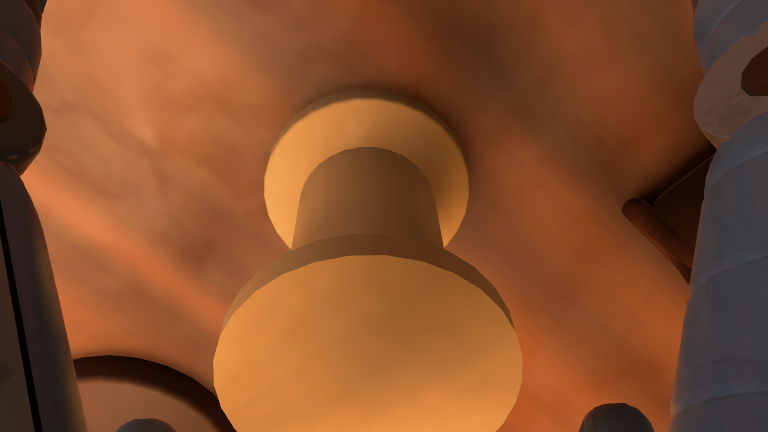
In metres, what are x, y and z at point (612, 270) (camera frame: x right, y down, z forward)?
(0.083, 0.020, 0.241)

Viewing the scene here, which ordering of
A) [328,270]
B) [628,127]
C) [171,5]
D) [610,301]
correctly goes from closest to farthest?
[328,270] < [171,5] < [628,127] < [610,301]

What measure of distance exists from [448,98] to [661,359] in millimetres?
142

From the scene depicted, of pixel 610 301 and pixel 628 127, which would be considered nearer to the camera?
pixel 628 127

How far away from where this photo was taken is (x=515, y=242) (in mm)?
233

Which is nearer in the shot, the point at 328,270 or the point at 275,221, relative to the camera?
the point at 328,270

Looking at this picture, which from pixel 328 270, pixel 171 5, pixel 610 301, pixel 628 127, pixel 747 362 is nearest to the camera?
pixel 747 362

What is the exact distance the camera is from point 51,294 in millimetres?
66

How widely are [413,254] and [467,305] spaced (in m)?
0.016

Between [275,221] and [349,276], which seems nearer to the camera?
[349,276]

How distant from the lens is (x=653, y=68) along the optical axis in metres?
0.202

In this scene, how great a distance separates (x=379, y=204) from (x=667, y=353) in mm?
158

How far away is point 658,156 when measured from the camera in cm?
21.7

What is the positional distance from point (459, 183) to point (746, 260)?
0.486 ft

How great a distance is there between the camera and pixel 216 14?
0.190 meters

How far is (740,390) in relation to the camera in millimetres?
54

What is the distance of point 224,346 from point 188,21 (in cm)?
10.2

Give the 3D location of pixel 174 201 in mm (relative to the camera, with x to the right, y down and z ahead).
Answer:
(-70, -5, 221)

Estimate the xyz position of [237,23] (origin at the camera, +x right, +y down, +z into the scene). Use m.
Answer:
(-0.042, -0.055, 0.192)

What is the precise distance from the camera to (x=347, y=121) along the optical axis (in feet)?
0.643

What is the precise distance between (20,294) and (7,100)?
28mm

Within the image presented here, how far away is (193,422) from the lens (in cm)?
25.6

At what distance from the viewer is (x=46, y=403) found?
0.056m
